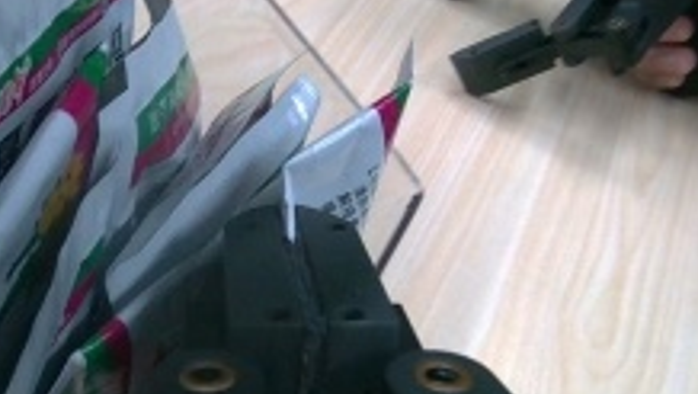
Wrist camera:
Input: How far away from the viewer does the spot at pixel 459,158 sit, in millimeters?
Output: 301 mm
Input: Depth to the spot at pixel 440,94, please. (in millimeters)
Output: 332 mm
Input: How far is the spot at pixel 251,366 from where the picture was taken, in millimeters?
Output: 72 mm
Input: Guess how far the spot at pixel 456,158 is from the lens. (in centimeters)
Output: 30.0 cm
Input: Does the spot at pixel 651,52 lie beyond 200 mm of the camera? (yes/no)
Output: Yes
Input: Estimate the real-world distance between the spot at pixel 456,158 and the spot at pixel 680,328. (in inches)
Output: 4.0 in
